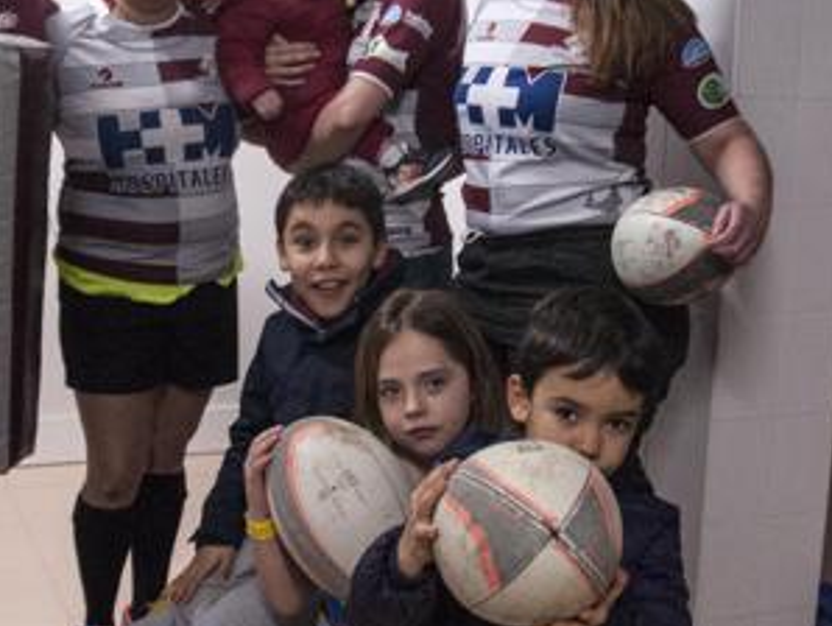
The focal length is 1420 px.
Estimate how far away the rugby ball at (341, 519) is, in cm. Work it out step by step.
Endpoints: (377, 437), (287, 554)
Physical size ≈ 19.4 cm
Size in pixels = √((377 − 287)² + (554 − 437)²) = 148 px
Depth = focal length × physical size / size in pixels = 1420 × 19.4 / 148 = 186.1 cm
